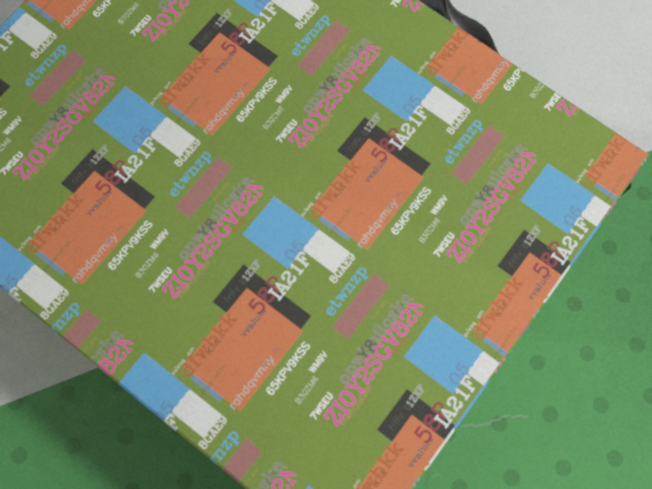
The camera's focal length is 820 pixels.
> Pixel <7, 9> is how far from the camera? (in mm) Format: JSON
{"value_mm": 356}
> Camera-to-pixel <76, 406> range? (in mm) Format: JSON
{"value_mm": 311}
> quick q: pixel <227, 98> under 660 mm from the cam? Format: JSON
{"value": true}
